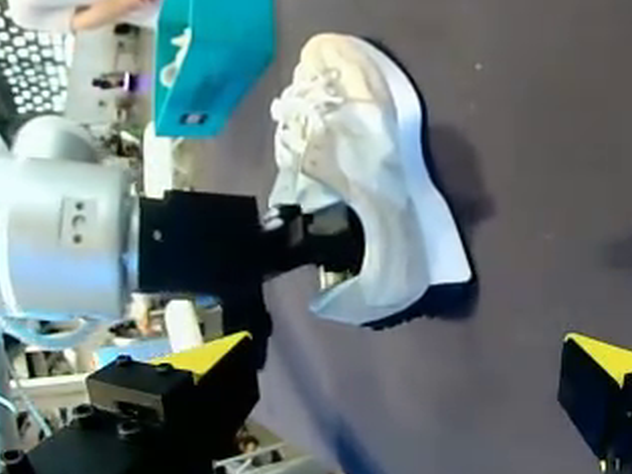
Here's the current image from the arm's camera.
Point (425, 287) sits 12.7 inches from the camera.
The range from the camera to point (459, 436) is 14.1 inches.
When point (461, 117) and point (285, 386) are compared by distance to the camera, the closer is point (461, 117).
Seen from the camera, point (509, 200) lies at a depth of 11.1 inches.
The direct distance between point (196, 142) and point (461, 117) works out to 34.6 inches.
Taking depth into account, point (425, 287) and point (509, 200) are 3.7 inches apart.
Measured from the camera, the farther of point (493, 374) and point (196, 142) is point (196, 142).
